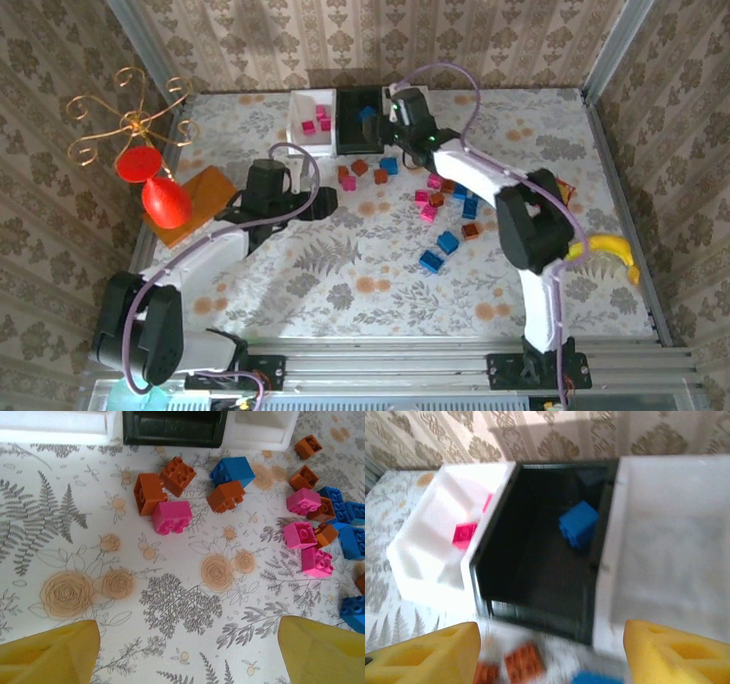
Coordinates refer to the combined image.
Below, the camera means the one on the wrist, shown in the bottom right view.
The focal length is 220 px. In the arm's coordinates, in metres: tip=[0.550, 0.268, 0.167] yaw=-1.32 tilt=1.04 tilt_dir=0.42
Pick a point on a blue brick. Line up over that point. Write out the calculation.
Blue brick: at (578, 525)
Where the gripper would land: (594, 663)
Offset right in the image: about 0.004 m
Offset up in the image: about 0.138 m
Image right, in the arm's axes = (cos(yaw), sin(yaw)) = (cos(-1.32), sin(-1.32)) = (0.248, -0.969)
Image up, in the arm's axes = (-sin(yaw), cos(yaw)) = (0.969, 0.248)
Move = offset right * image right + offset up * image up = 0.004 * (0.248, -0.969) + 0.138 * (0.969, 0.248) = (0.135, 0.030) m
Target = tip + move = (0.550, 0.268) + (0.135, 0.030) = (0.685, 0.298) m
Distance to move = sqrt(0.135^2 + 0.030^2) = 0.138 m
Lined up before the move (within 0.02 m)? 0.138 >= 0.02, so no
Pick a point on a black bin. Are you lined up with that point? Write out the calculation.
Black bin: at (530, 570)
Where the gripper would land: (594, 663)
Offset right in the image: about -0.065 m
Offset up in the image: about 0.106 m
Image right, in the arm's axes = (cos(yaw), sin(yaw)) = (cos(-1.32), sin(-1.32)) = (0.248, -0.969)
Image up, in the arm's axes = (-sin(yaw), cos(yaw)) = (0.969, 0.248)
Move = offset right * image right + offset up * image up = -0.065 * (0.248, -0.969) + 0.106 * (0.969, 0.248) = (0.087, 0.089) m
Target = tip + move = (0.550, 0.268) + (0.087, 0.089) = (0.637, 0.357) m
Distance to move = sqrt(0.087^2 + 0.089^2) = 0.124 m
Lined up (within 0.02 m)? 0.124 >= 0.02, so no
